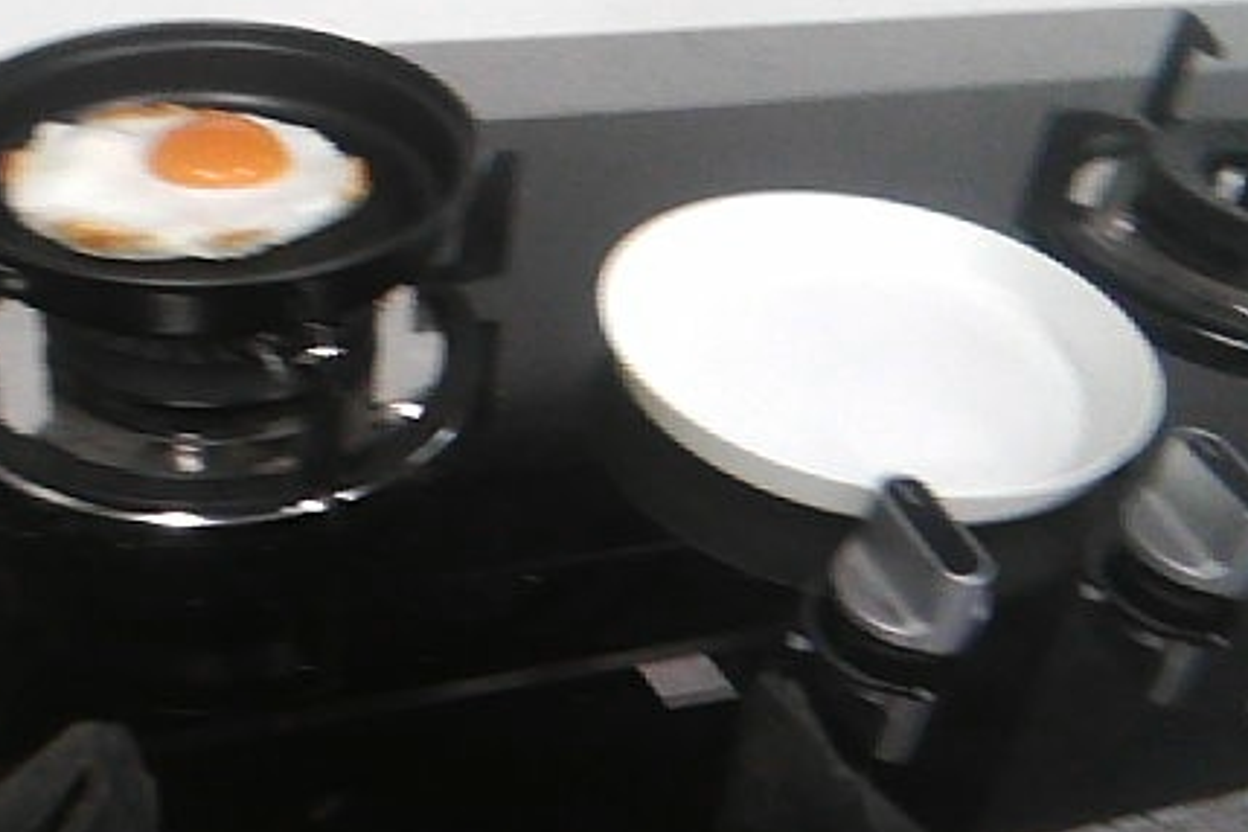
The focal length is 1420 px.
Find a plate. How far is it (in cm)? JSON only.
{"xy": [824, 341], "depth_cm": 50.7}
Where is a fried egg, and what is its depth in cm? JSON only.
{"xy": [138, 178], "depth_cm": 42.7}
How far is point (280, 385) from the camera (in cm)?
42.6
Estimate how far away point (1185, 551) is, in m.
0.413
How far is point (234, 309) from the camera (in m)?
0.370
